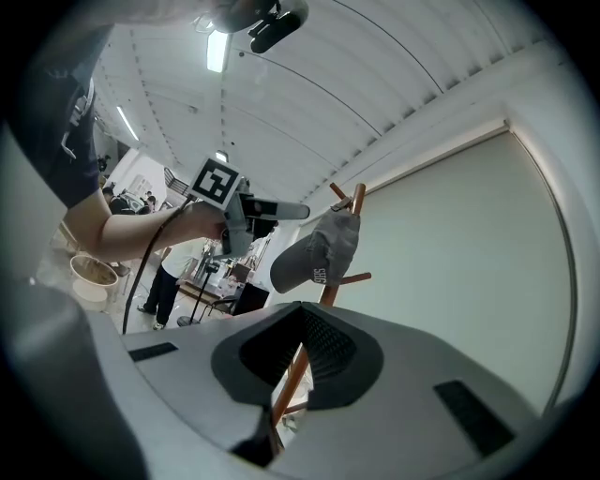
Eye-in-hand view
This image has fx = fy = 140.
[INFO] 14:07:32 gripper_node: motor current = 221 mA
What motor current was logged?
The logged motor current was 221 mA.

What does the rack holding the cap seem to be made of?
Reddish-brown wood

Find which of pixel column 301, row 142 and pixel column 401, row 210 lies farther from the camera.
Pixel column 301, row 142

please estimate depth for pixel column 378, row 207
Roughly 131.9 centimeters

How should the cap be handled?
Grip the soft fabric gently and lift it clear of the peg before pulling it away.

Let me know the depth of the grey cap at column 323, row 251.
Roughly 30.3 centimeters

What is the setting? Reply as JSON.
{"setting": "indoor workspace", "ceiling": "white, ribbed", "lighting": "ceiling lights"}

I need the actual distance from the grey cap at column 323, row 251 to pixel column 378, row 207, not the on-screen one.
Roughly 129.5 centimeters

